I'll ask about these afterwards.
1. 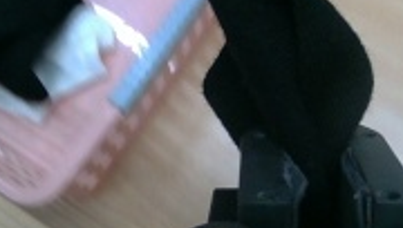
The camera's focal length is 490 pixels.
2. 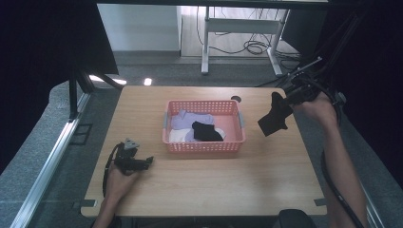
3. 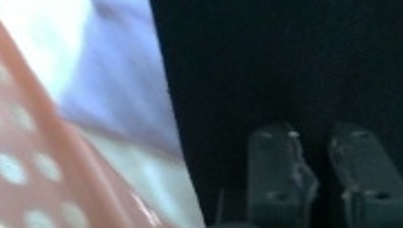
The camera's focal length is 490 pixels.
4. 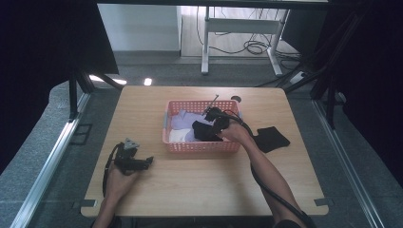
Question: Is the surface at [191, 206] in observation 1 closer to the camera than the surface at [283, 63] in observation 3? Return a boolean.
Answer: false

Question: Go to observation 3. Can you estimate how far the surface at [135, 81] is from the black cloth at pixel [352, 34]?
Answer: ~57 millimeters

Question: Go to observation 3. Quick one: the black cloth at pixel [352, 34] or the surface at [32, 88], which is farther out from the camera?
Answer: the surface at [32, 88]

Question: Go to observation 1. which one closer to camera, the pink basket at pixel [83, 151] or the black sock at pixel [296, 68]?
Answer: the black sock

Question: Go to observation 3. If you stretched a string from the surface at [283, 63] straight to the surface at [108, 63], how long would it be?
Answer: ~49 millimeters

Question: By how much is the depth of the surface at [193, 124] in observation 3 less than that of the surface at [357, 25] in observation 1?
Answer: 221 millimeters

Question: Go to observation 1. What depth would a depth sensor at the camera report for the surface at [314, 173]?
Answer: ~90 millimeters

